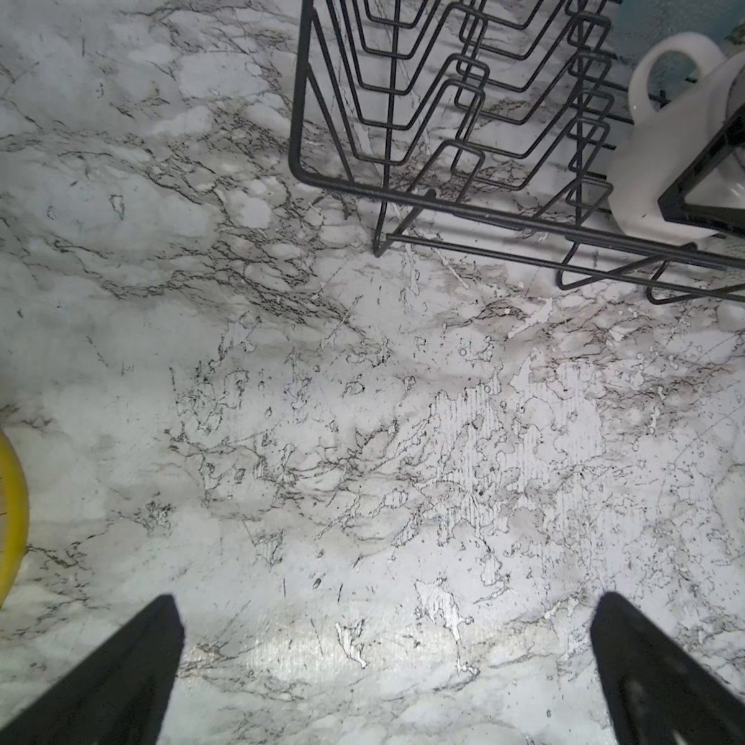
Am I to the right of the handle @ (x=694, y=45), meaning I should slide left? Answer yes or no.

No.

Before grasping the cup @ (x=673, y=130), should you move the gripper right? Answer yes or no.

Yes.

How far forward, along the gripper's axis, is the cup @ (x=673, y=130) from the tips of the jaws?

8.7 in.

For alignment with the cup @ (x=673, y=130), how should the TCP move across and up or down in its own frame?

Right by 6.9 in and up by 4.0 in.

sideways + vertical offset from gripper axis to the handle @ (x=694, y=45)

Right by 7.2 in and up by 5.6 in.

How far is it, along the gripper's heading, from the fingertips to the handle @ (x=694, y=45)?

9.2 in.

